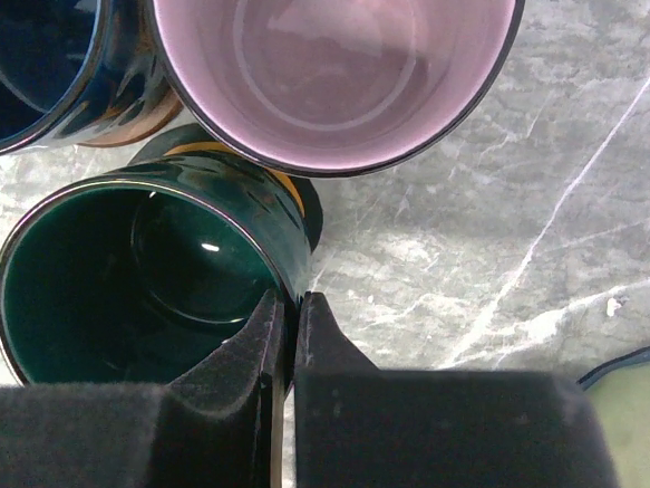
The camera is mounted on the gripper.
What distance is point <39, 68> from the camera at?
About 19.4 cm.
What depth does the camera see point <469, 155> at?
About 21.3 cm.
please estimate depth for point <527, 120>
About 20.9 cm.
